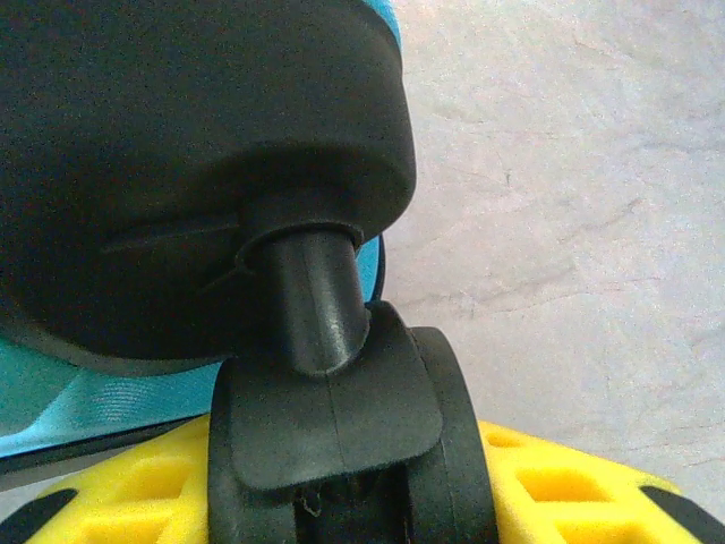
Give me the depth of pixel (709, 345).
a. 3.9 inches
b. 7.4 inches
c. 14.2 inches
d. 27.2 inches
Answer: c
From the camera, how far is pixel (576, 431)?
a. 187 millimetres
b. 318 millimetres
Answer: b
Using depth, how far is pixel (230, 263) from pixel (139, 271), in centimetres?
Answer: 1.4 centimetres
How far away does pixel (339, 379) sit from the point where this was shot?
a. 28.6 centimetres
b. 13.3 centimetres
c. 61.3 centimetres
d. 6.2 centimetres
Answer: d
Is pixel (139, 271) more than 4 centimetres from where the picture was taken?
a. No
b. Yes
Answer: b
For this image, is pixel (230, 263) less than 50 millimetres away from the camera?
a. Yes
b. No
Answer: b
